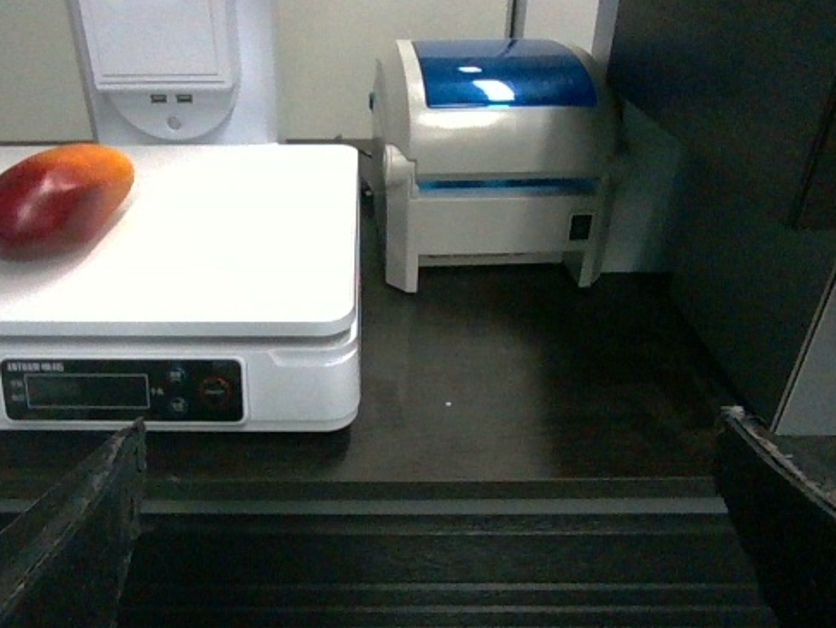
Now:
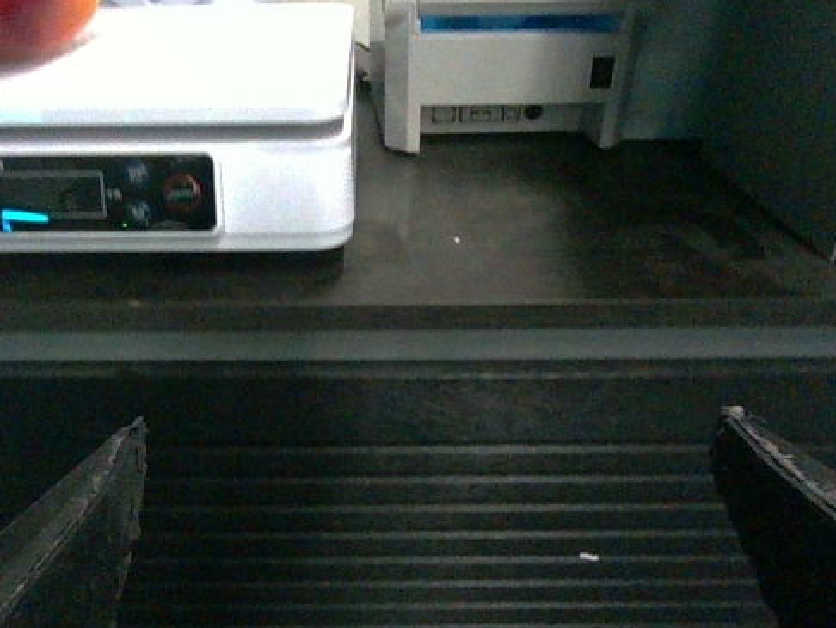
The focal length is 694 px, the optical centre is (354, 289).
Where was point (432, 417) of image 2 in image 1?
[425, 563]
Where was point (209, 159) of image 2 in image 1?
[237, 364]
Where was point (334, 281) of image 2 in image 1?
[342, 454]
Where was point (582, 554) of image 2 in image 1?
out of view
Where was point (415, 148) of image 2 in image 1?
[413, 289]
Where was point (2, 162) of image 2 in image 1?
[63, 365]
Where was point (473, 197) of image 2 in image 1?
[464, 345]
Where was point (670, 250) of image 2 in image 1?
[632, 415]
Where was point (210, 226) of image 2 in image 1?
[238, 418]
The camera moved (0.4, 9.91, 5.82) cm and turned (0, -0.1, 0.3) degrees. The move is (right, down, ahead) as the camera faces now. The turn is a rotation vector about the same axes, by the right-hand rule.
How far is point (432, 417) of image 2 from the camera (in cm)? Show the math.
Same point in image 1: (425, 563)
Lens distortion: small
Without the rotation = (425, 563) rotated by (0, 0.1, -0.3) degrees = (428, 563)
Disparity in y = 563 - 417 = 146 px
Pixels from centre = 563 - 289 = 274 px
Depth = (focal length * move down - pixels from centre * move ahead) / disparity = (694 * 9.91 - 274 * 5.82) / 146 = (6877.54 - 1594.68) / 146 = 5282.86 / 146 = 36.2 cm
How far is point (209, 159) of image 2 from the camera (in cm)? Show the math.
Same point in image 1: (237, 364)
Lens distortion: small
Without the rotation = (237, 364) rotated by (0, 0.1, -0.3) degrees = (239, 365)
Disparity in y = 365 - 159 = 206 px
Pixels from centre = 365 - 289 = 76 px
Depth = (focal length * move down - pixels from centre * move ahead) / disparity = (694 * 9.91 - 76 * 5.82) / 206 = (6877.54 - 442.32) / 206 = 6435.22 / 206 = 31.2 cm
